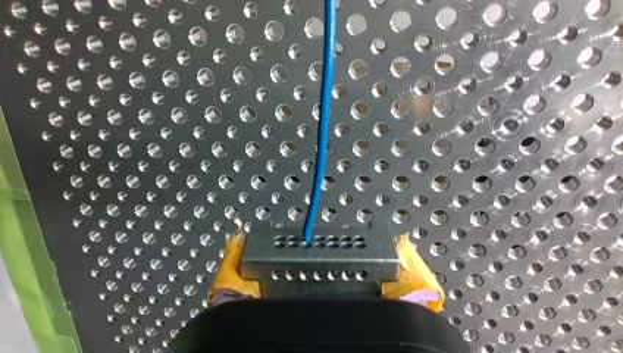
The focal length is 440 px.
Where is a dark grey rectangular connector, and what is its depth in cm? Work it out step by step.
Pixel: (335, 266)
Opposite edges: (243, 262), (398, 262)
Apparent size = 398 - 243 = 155 px
True size ≈ 4.0 cm
Depth = focal length * true size / apparent size = 440 * 4.0 / 155 = 11.4 cm
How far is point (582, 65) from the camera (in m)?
0.20
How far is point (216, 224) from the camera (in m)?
0.27
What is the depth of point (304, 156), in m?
0.24
